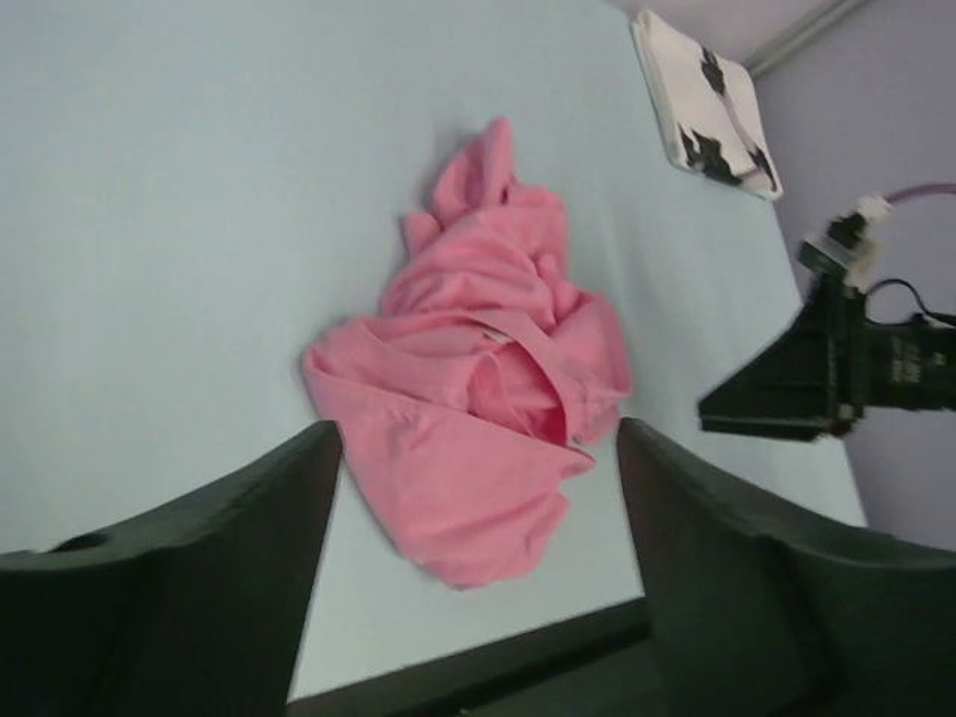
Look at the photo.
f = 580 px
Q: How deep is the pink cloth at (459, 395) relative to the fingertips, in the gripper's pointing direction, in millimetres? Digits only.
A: 133
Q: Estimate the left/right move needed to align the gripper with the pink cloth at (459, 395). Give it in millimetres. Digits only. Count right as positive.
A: -7
